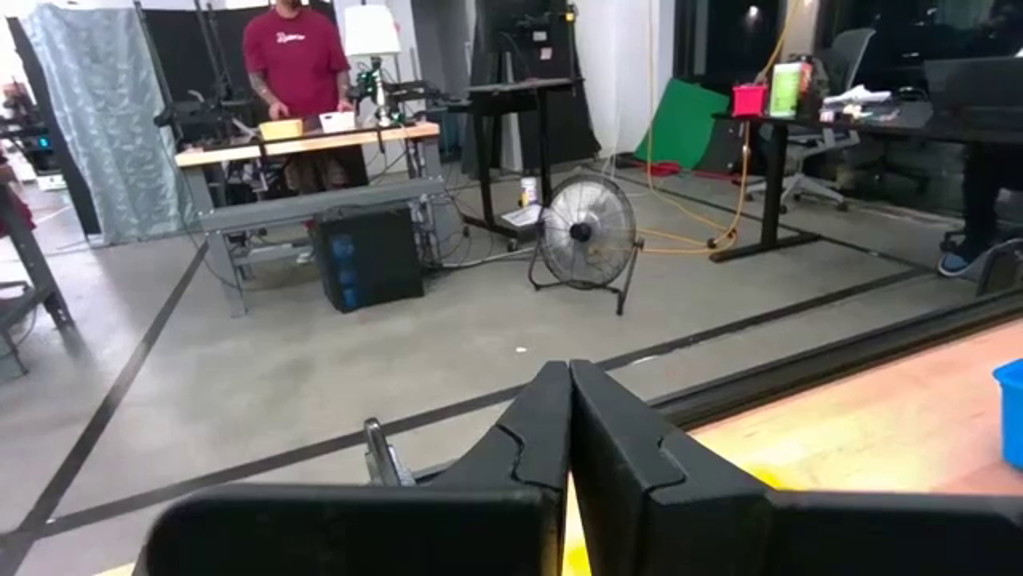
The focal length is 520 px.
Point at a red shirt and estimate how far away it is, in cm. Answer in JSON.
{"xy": [293, 48], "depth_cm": 245.2}
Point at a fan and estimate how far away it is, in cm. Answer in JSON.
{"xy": [587, 242], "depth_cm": 232.4}
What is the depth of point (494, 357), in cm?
204.7
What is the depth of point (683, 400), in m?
0.36
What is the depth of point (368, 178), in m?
2.84
